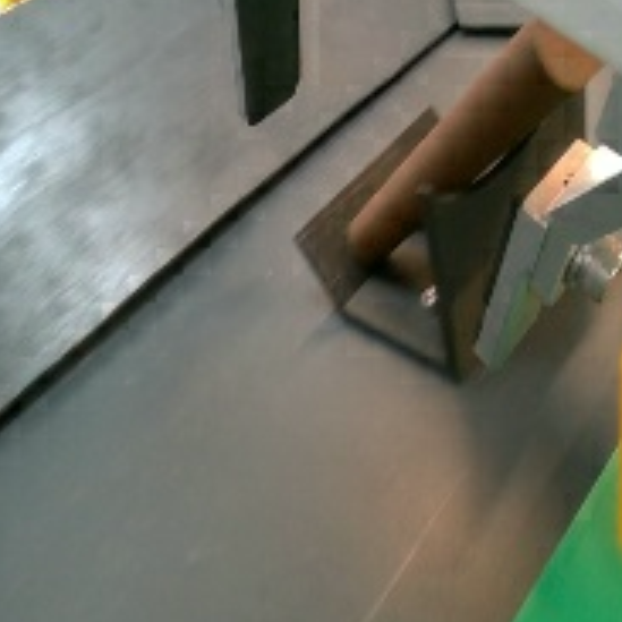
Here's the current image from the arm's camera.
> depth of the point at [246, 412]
around 273 mm
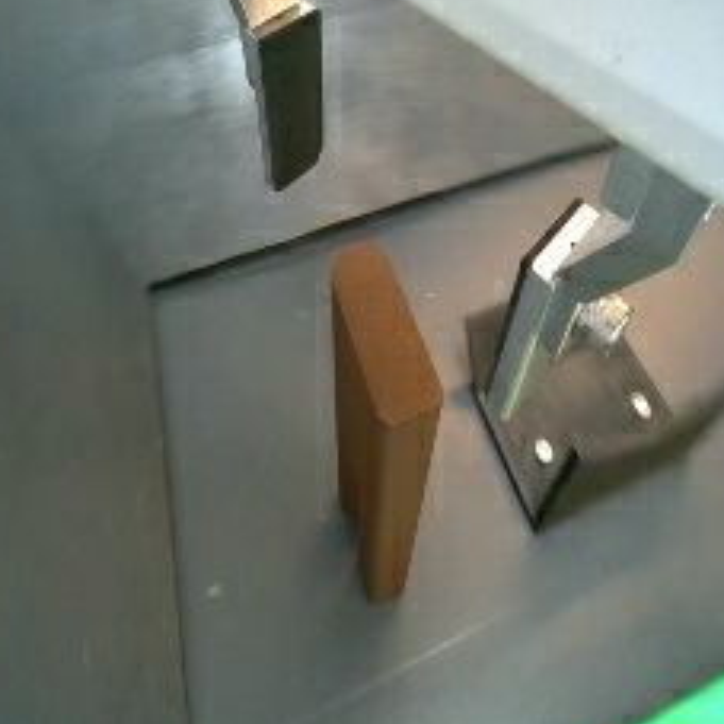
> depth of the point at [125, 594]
around 252 mm
